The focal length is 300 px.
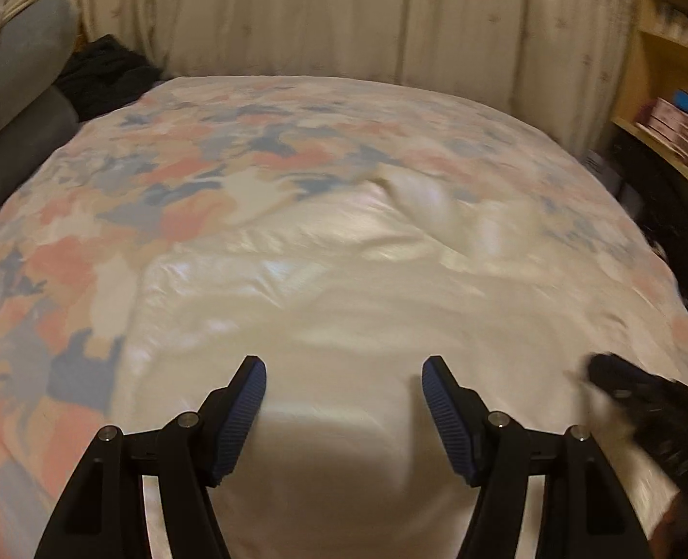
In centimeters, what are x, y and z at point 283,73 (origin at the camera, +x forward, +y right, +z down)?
(115.9, -29.0, -97.9)

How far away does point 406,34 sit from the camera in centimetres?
100.1

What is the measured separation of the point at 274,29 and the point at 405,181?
132.7 centimetres

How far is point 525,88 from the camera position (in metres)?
1.078

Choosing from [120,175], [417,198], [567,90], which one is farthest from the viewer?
[567,90]

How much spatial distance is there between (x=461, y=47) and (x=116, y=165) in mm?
1436

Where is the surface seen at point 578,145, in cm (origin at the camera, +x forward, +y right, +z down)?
(106.0, 118.7, -68.2)

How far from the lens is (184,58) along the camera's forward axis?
3.437 feet

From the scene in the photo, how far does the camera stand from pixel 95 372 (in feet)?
0.602

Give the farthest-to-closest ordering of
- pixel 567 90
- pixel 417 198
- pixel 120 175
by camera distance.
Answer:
pixel 567 90, pixel 120 175, pixel 417 198

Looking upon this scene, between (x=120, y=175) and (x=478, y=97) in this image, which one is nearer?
(x=120, y=175)

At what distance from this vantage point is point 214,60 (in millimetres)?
1084

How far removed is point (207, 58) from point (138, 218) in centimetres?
130.6

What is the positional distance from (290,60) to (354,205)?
1.289 m

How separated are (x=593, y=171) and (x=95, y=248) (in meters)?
1.963

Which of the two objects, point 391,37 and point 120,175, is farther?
point 391,37

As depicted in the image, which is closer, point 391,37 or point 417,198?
point 417,198

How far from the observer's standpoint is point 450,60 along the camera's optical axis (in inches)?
42.22

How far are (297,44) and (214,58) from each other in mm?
418

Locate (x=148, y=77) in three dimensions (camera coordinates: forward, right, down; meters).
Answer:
(0.929, -0.909, -0.936)

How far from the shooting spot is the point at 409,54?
107.5cm

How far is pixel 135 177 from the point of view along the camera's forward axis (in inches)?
15.99

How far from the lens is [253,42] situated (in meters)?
1.040
